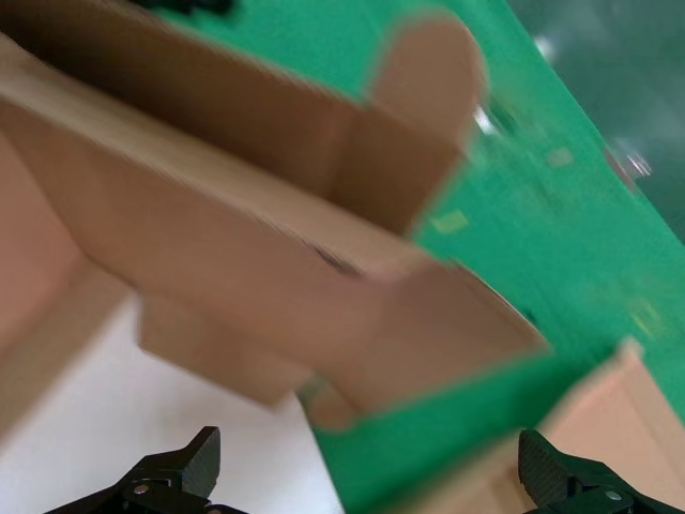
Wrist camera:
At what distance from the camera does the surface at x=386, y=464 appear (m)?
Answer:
0.337 metres
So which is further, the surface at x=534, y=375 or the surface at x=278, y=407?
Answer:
the surface at x=534, y=375
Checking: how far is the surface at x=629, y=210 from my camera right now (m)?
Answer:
0.555 metres
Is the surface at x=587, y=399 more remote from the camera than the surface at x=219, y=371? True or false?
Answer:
true
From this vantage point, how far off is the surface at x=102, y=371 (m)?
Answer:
0.305 metres
